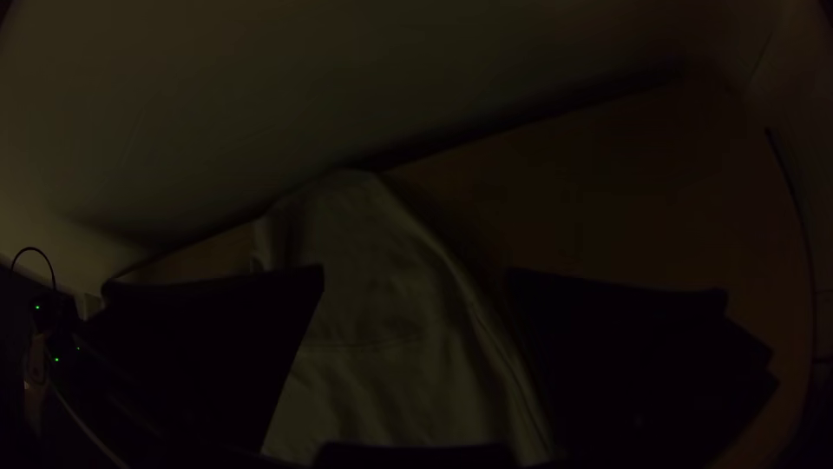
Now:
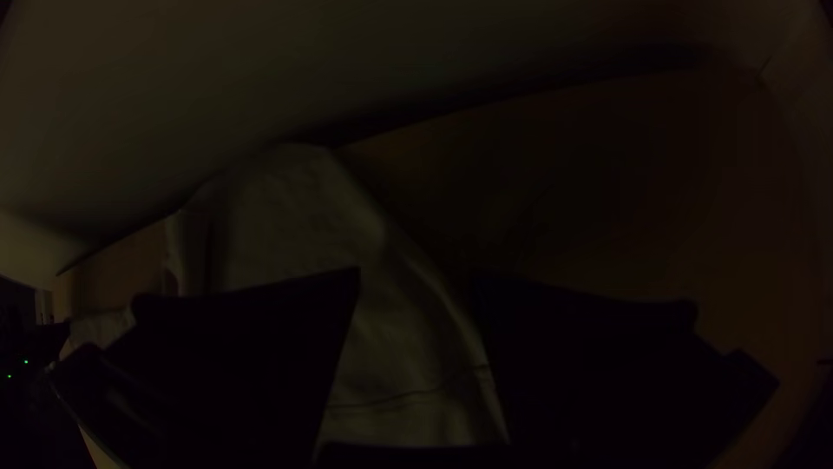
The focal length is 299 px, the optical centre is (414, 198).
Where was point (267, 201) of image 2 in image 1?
[334, 209]
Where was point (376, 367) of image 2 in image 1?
[405, 309]
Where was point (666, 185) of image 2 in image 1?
[605, 186]
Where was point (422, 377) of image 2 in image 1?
[434, 314]
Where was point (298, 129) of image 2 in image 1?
[351, 160]
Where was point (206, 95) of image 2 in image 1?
[289, 138]
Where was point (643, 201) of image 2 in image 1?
[584, 198]
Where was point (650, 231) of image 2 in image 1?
[589, 219]
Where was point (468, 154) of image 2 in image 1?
[462, 174]
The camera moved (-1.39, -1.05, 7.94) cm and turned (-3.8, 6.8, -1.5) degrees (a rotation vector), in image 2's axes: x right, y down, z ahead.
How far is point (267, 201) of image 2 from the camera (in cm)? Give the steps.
Same point in image 1: (334, 209)
Lens distortion: too large to triangulate
Estimated depth ≈ 14.3 cm
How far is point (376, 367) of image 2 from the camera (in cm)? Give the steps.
Same point in image 1: (405, 309)
Lens distortion: too large to triangulate
Estimated depth ≈ 10.9 cm
